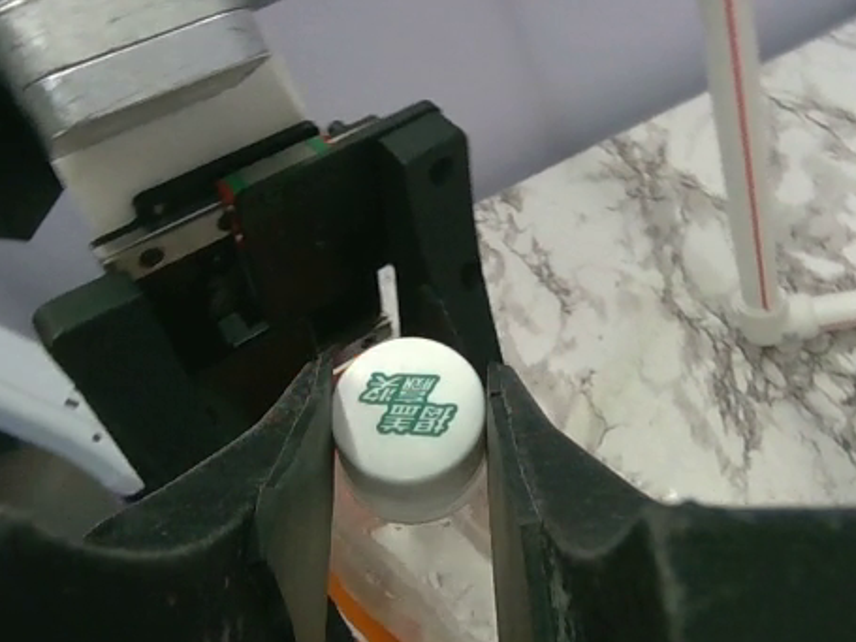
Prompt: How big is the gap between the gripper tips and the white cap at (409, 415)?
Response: 17 mm.

